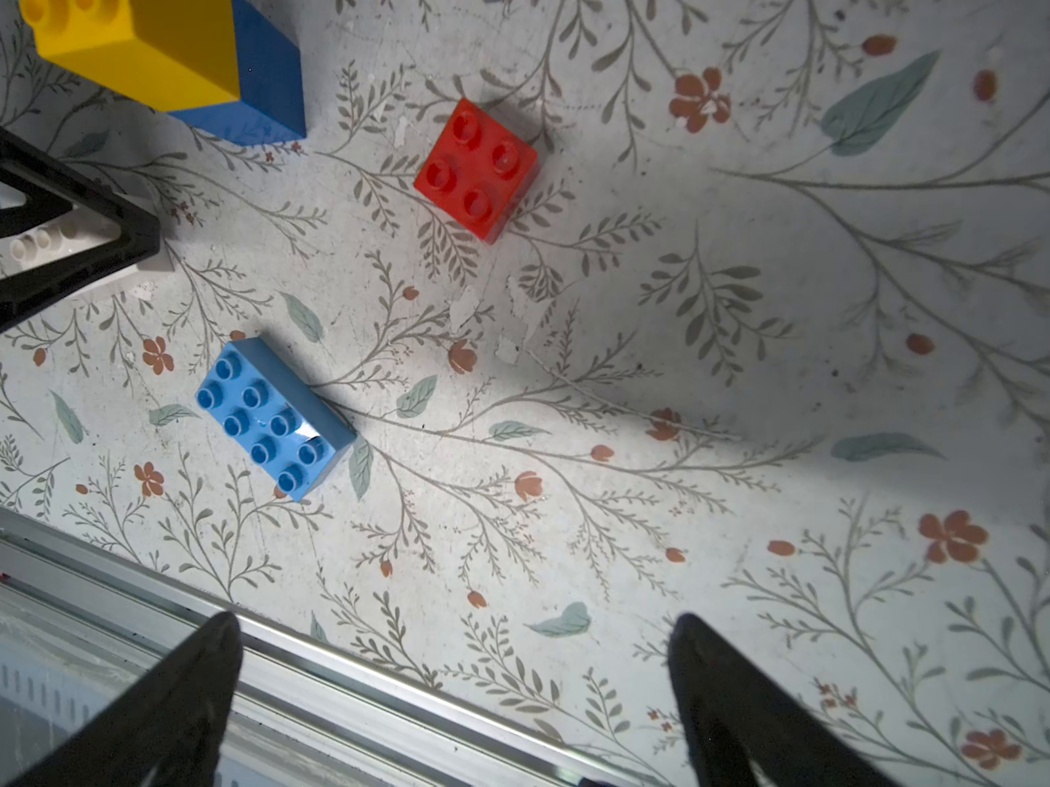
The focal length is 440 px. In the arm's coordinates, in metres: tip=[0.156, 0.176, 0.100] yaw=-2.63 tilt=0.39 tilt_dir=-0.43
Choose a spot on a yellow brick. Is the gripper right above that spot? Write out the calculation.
Yellow brick: at (157, 50)
Where the gripper would land: (515, 479)
Gap right in the picture ≈ -0.088 m
Gap up in the picture ≈ 0.127 m
Picture right, in the arm's axes = (cos(yaw), sin(yaw)) = (cos(-2.63), sin(-2.63)) = (-0.872, -0.490)
Picture up, in the arm's axes = (-sin(yaw), cos(yaw)) = (0.490, -0.872)
Move = gap right · picture right + gap up · picture up = -0.088 · (-0.872, -0.490) + 0.127 · (0.490, -0.872) = (0.139, -0.068) m
New position = tip + move = (0.156, 0.176) + (0.139, -0.068) = (0.295, 0.108) m
Length of the move = √(0.139² + (-0.068)²) = 0.155 m
Lined up (within 0.02 m)? 0.155 ≥ 0.02, so no
